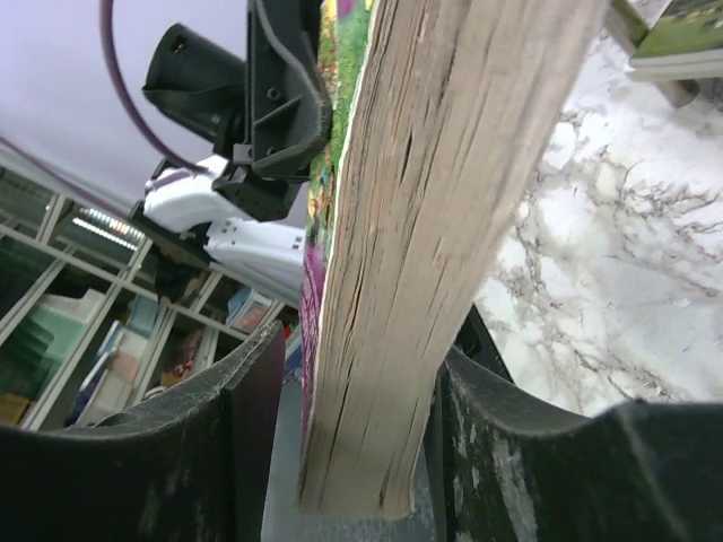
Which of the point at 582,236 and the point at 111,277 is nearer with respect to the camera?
the point at 582,236

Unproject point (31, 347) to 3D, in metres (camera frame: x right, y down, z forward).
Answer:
(-1.518, 0.332, 1.986)

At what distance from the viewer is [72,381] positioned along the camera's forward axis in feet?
6.49

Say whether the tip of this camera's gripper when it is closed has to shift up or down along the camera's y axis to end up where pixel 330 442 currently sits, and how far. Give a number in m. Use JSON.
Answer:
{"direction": "down", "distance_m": 0.022}

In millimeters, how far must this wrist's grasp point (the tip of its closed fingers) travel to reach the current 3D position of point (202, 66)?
224

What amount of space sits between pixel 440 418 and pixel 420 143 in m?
0.06

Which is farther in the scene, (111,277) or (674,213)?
(111,277)

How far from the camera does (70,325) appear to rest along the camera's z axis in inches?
85.81

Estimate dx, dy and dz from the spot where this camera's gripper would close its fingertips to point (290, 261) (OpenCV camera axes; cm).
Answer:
(-8.4, -3.5, 39.1)

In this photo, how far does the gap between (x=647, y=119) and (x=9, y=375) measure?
7.721ft

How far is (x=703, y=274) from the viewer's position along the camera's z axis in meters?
0.33

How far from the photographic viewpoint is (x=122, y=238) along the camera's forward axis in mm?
2469

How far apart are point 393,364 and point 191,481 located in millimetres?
48

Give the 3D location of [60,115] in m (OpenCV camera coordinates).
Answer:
(-0.462, -0.241, 0.663)

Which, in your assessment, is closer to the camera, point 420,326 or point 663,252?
point 420,326

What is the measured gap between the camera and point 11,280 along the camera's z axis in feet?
7.05

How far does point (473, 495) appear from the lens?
2.63 inches

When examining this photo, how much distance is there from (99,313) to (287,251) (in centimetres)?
226.1

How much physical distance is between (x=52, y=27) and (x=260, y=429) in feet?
2.45

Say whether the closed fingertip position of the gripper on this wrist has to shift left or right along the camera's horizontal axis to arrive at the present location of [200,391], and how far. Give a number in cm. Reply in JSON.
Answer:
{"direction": "left", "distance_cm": 2.7}

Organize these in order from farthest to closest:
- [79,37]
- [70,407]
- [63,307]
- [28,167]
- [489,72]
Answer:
[63,307] > [70,407] > [28,167] > [79,37] > [489,72]

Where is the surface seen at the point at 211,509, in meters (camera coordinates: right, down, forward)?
(-0.028, 0.042, 0.079)

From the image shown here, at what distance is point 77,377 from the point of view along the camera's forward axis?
2.00m

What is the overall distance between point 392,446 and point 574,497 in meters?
0.07

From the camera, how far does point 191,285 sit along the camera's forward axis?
98.94 inches

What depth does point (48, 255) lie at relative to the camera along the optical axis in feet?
7.77

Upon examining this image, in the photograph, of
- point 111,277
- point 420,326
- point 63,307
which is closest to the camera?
point 420,326
